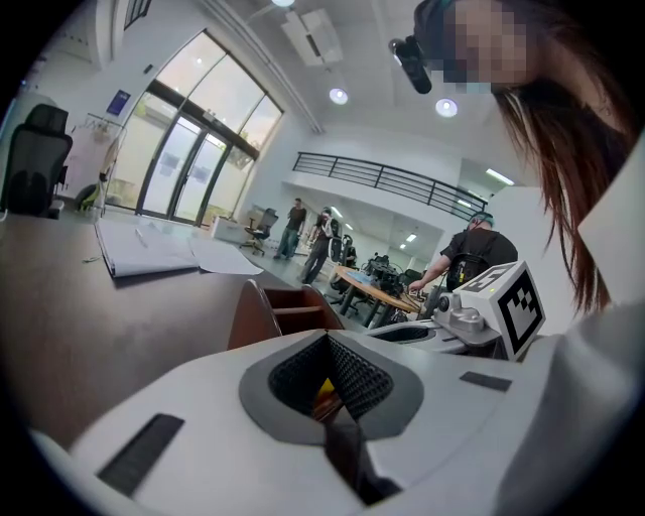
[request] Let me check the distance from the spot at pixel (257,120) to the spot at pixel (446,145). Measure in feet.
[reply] 17.7 ft
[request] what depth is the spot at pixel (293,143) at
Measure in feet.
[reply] 14.3 ft
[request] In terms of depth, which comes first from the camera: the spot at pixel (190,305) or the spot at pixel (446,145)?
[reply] the spot at pixel (190,305)
